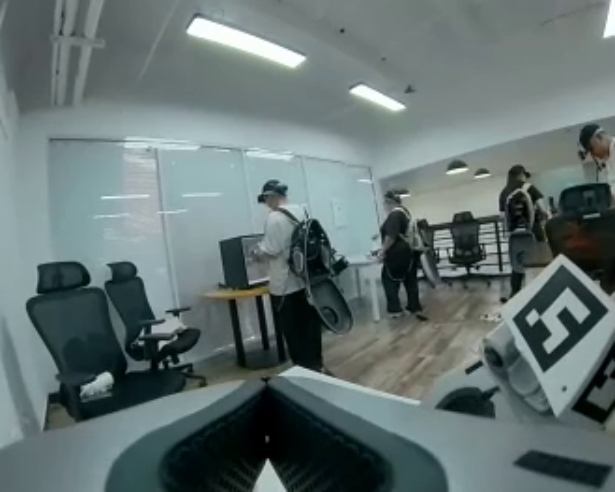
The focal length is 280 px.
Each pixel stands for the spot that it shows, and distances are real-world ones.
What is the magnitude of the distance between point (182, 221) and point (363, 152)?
4.135 m

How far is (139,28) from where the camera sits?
2.133 metres

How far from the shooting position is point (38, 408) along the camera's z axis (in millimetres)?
1240

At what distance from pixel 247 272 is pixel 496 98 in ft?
16.733

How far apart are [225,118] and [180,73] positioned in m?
0.781

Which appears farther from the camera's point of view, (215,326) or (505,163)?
(505,163)

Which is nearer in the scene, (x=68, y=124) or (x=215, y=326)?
(x=68, y=124)

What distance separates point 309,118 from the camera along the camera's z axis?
176.82 inches

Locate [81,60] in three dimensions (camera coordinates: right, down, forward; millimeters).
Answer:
(-1688, -1468, 1518)

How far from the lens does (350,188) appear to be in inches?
202.21

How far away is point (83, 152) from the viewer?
2.069 m

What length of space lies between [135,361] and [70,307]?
4.167 ft

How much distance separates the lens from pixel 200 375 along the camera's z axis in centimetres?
240.0

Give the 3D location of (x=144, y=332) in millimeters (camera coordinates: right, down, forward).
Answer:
(-1240, 678, 1899)

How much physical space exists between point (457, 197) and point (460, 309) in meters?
3.025

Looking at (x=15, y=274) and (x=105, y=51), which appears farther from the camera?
(x=105, y=51)

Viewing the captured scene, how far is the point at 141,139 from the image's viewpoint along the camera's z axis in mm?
2487

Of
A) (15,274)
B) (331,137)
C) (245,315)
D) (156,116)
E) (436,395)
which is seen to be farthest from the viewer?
(331,137)

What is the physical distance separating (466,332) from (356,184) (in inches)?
130.93

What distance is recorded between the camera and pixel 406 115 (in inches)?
208.95

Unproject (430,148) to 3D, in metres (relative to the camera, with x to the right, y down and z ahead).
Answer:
(2.365, -1.819, 5.123)

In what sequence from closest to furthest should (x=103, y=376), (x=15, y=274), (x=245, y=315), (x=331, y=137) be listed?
(x=103, y=376)
(x=15, y=274)
(x=245, y=315)
(x=331, y=137)

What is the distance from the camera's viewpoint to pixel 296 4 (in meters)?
2.673
